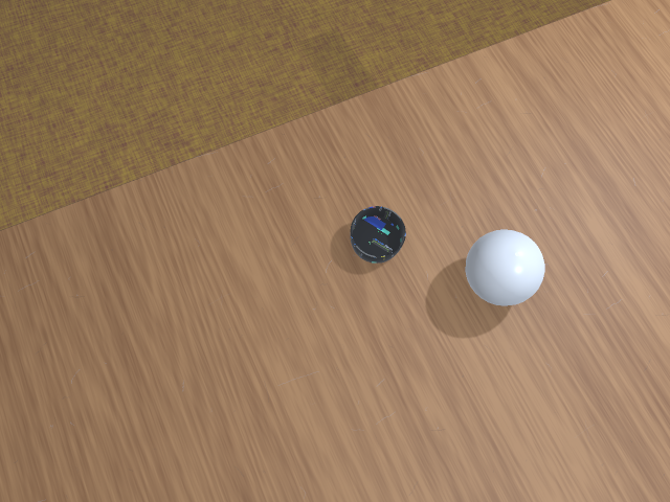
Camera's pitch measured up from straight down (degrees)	21
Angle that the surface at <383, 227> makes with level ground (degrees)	0
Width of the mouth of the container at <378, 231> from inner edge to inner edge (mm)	48
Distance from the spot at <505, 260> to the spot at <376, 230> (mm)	126
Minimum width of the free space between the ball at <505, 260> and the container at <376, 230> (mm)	57
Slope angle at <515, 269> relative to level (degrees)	22
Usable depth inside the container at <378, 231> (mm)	17
